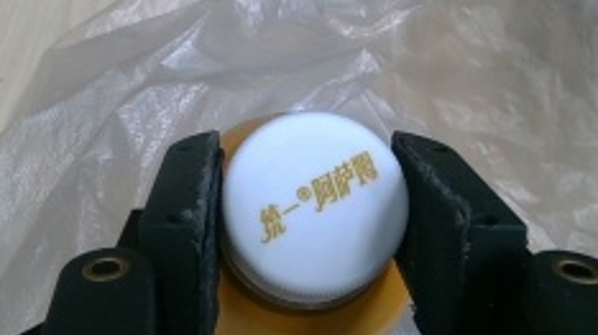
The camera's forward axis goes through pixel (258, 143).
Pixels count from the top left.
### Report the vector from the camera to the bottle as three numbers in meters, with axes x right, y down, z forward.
(0.009, 0.024, 0.088)

